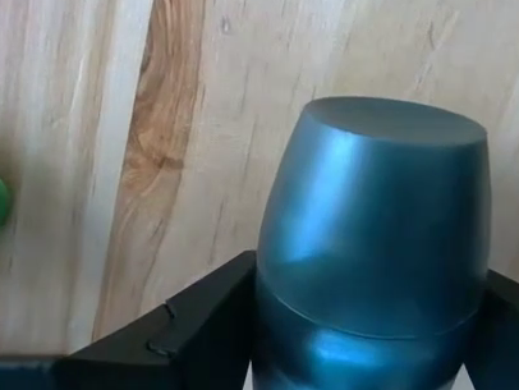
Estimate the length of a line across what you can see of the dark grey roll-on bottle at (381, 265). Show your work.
Real span ≈ 4.3 cm
Opposite edges: (258, 261), (485, 270)
Apparent span = sqrt((485 - 258)^2 + (270 - 261)^2) = 227 px
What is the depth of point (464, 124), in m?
0.07
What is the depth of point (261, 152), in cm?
9.9
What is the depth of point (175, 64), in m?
0.10
